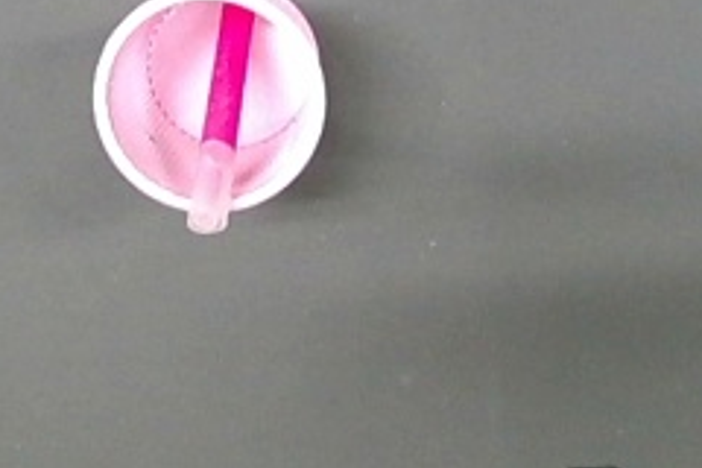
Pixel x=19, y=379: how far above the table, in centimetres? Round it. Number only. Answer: 0
